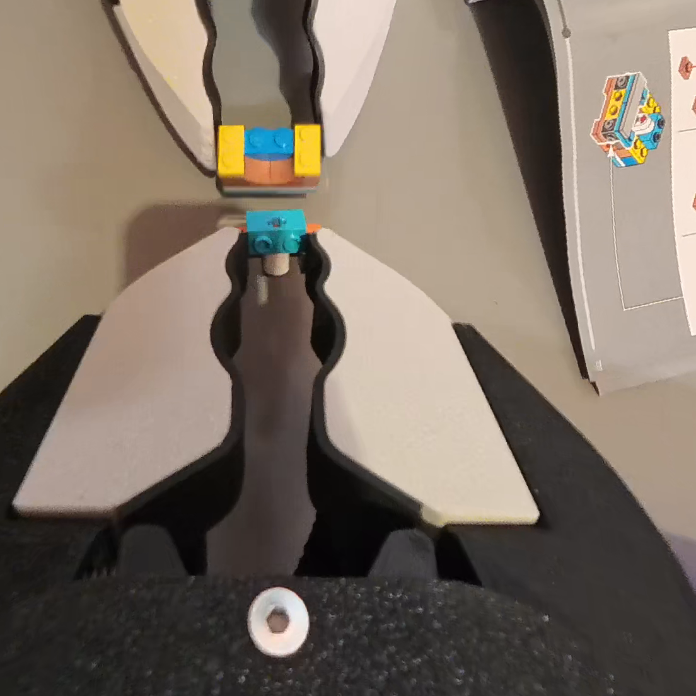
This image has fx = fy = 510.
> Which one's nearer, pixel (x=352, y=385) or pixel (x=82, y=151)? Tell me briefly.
Closer: pixel (x=352, y=385)
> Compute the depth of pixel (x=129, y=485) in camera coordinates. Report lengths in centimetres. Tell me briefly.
Maybe 6.6 centimeters.
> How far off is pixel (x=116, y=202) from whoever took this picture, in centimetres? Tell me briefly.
About 17.1 centimeters.
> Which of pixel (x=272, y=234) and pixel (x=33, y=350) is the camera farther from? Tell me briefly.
Pixel (x=33, y=350) is deeper.
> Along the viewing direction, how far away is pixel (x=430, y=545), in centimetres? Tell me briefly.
About 6.8 centimeters from the camera.
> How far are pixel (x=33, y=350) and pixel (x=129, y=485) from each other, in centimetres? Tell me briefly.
Best guess: 12.9 centimeters.
